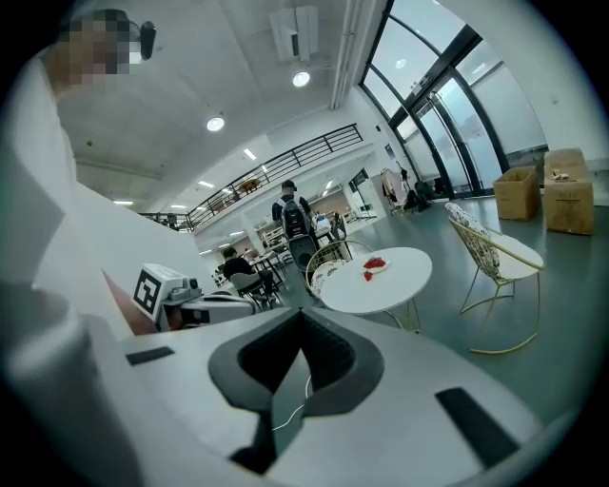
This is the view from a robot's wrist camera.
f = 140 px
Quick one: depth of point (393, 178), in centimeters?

Approximately 366.5 cm

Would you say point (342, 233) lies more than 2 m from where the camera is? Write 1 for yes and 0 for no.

1

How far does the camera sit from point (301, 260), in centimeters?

Approximately 175.6 cm

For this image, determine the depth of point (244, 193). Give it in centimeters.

Approximately 536.3 cm

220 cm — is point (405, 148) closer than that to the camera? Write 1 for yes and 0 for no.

0

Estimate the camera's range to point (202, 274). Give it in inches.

Approximately 125.4 in

